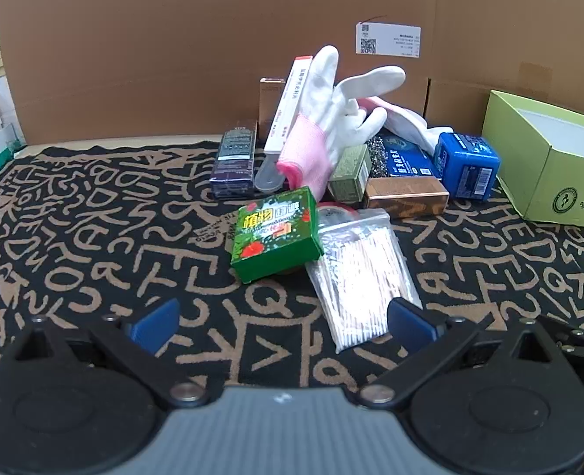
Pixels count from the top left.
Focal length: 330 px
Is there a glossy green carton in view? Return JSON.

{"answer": true}

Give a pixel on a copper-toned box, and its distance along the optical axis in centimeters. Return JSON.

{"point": [404, 196], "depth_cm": 26.5}

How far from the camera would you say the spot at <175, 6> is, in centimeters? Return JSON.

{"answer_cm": 29.9}

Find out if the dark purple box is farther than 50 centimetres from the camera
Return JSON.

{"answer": false}

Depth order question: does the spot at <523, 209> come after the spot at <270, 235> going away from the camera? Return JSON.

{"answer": true}

